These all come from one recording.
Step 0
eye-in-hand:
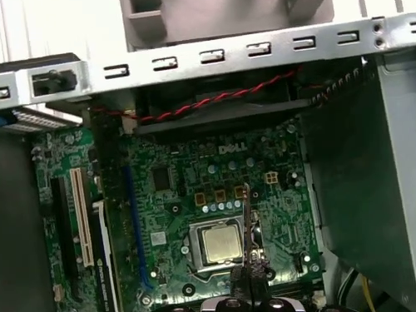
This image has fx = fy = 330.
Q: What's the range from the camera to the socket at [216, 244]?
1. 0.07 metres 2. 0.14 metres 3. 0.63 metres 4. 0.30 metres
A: 4
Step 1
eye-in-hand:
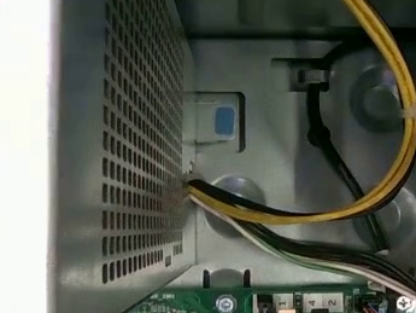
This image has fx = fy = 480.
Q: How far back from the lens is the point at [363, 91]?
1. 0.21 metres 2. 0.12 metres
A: 1
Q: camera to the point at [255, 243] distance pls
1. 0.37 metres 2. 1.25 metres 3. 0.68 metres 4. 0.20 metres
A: 4
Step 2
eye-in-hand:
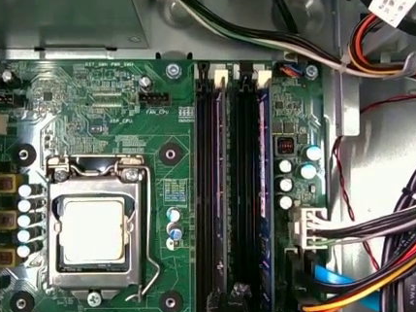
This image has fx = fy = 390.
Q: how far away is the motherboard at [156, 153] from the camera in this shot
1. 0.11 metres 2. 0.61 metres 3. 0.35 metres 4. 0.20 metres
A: 4
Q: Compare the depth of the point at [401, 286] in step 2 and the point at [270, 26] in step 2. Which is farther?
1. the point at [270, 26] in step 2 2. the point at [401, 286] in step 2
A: 1
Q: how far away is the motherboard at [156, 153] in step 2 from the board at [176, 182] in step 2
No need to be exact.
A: 0.02 metres
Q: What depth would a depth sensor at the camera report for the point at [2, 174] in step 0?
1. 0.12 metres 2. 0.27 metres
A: 2
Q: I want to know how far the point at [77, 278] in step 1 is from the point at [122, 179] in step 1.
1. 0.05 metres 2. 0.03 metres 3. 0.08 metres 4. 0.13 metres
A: 2
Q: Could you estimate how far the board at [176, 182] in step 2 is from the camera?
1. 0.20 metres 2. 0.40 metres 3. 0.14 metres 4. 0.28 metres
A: 1
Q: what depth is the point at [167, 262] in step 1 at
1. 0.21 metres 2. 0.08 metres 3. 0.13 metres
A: 3
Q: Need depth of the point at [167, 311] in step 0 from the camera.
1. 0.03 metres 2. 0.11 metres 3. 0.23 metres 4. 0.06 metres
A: 2
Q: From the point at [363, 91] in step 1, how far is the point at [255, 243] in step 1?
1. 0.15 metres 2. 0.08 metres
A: 2
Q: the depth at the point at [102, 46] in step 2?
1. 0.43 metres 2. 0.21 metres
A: 2
